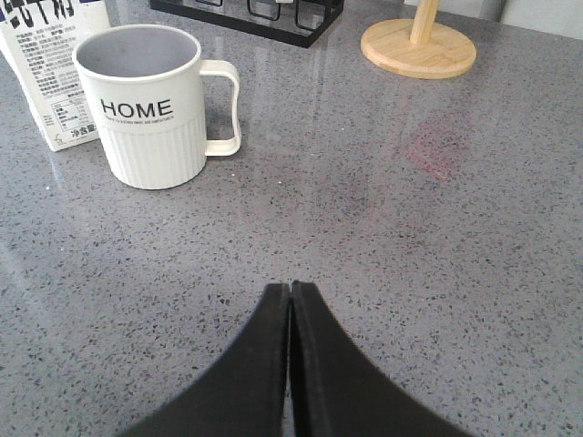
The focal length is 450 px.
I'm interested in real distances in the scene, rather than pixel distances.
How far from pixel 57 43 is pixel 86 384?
23.1 centimetres

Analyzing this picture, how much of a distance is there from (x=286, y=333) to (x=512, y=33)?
0.62 metres

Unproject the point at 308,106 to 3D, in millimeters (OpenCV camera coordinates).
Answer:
(19, -99, 438)

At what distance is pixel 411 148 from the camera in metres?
0.40

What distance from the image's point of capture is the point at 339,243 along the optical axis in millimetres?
318

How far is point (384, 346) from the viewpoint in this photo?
0.26 m

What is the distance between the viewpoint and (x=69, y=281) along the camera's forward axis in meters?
0.28

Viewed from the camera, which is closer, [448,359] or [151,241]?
[448,359]

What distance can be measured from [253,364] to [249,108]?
1.236 ft

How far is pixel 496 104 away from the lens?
0.46m

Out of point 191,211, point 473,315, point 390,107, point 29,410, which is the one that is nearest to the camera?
point 29,410

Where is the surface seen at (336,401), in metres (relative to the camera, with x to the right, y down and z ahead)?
(0.007, 0.028, 0.064)

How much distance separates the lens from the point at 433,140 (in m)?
0.41

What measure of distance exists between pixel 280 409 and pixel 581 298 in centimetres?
30.2

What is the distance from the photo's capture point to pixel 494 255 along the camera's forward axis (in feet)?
1.04

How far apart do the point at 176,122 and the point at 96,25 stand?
98 mm

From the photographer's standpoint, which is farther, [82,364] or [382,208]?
[382,208]

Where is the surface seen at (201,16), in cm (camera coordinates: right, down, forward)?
(-10.5, -23.2, 54.9)

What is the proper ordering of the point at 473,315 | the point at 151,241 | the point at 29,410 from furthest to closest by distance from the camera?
1. the point at 151,241
2. the point at 473,315
3. the point at 29,410

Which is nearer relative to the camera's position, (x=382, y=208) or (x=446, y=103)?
(x=382, y=208)

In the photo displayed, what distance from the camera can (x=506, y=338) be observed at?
27.2cm

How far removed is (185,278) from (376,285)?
12.5 centimetres

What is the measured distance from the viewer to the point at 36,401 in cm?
23.2
